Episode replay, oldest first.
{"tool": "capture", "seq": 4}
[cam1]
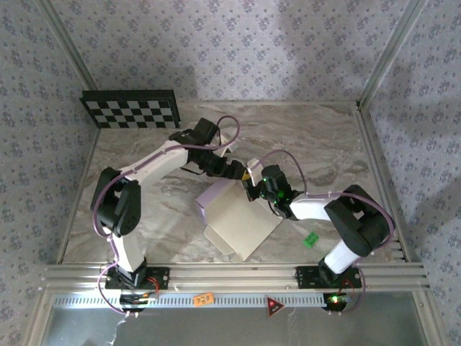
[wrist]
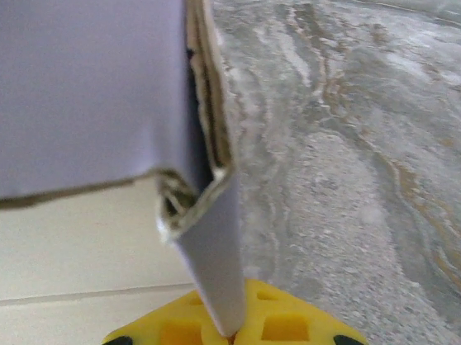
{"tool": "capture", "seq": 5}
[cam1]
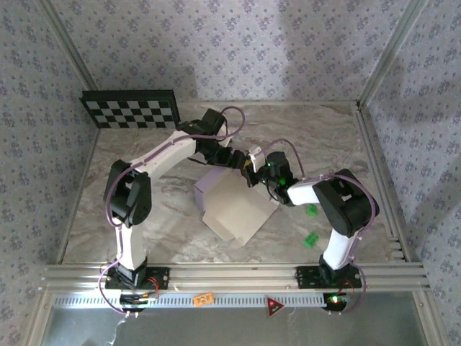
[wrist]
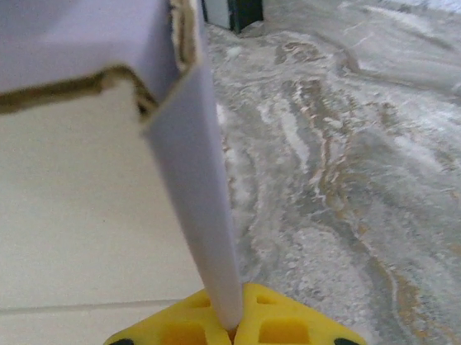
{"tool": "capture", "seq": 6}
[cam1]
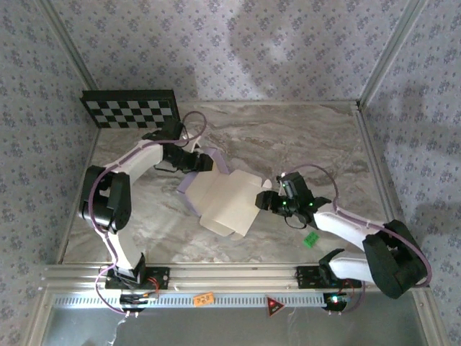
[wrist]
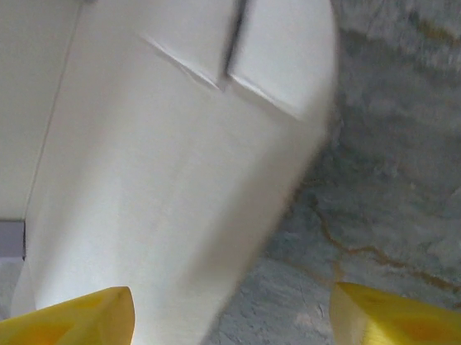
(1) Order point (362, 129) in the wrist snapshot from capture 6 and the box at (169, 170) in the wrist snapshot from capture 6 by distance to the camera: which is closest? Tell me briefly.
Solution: It's point (362, 129) in the wrist snapshot from capture 6.
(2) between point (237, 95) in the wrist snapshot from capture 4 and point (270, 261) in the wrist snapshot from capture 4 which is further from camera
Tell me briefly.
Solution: That would be point (237, 95) in the wrist snapshot from capture 4.
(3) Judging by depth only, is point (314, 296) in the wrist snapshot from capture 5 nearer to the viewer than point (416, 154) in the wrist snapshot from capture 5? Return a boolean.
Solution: true
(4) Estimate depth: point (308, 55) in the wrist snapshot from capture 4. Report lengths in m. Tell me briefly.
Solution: I'd estimate 0.258 m.
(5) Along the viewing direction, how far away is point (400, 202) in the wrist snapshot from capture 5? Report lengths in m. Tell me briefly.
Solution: Estimated at 0.197 m.
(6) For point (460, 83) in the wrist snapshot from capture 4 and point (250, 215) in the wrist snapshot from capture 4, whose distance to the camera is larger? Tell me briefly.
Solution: Probably point (460, 83) in the wrist snapshot from capture 4.
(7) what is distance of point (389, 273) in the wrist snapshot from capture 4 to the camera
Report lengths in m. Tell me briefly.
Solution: The depth is 0.157 m.
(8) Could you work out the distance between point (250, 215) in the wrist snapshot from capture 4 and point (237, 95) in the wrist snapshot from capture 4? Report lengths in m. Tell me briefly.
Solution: Around 0.099 m.
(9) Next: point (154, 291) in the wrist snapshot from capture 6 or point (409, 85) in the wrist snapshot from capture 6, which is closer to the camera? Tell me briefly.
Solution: Looks like point (409, 85) in the wrist snapshot from capture 6.
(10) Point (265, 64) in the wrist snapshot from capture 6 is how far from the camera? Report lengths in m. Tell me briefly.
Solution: Approximately 0.132 m.
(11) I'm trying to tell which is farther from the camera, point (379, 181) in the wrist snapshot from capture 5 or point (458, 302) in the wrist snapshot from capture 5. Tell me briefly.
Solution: It's point (379, 181) in the wrist snapshot from capture 5.
